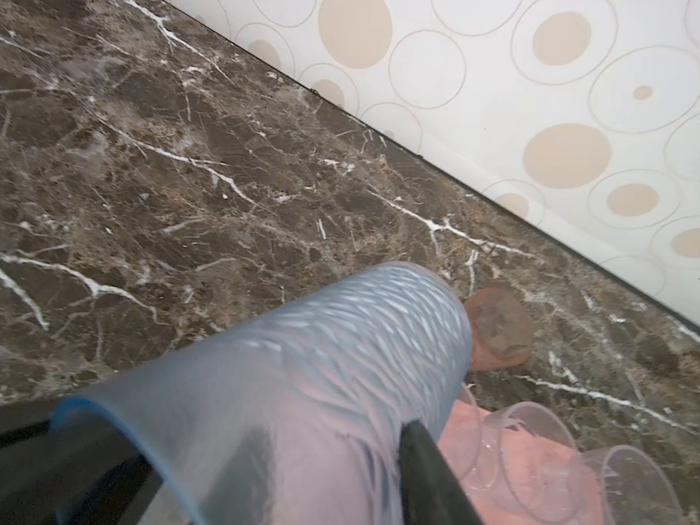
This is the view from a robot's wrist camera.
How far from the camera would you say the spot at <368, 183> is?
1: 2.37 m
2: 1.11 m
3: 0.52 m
3
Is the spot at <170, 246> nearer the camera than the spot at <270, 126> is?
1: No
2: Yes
2
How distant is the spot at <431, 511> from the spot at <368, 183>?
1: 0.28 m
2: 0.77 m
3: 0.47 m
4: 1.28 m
3
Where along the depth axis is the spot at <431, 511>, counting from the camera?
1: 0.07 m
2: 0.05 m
1
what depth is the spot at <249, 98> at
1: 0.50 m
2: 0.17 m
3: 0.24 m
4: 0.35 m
1
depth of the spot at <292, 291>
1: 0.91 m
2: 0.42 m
2
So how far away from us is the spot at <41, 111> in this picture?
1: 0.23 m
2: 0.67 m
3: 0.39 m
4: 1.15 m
3
